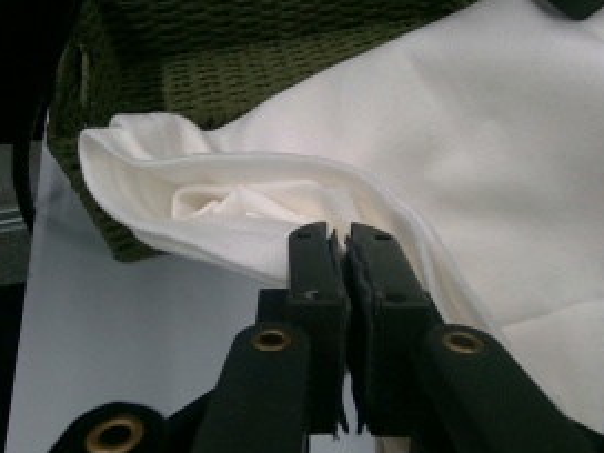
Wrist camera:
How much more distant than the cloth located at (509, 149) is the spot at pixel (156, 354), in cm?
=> 16.5
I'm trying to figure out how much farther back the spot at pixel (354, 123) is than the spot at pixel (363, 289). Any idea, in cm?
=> 7.4
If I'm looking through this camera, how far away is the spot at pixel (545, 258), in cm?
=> 14.6
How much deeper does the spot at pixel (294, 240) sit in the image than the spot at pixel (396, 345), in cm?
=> 2.3
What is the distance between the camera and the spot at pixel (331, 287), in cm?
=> 8.1
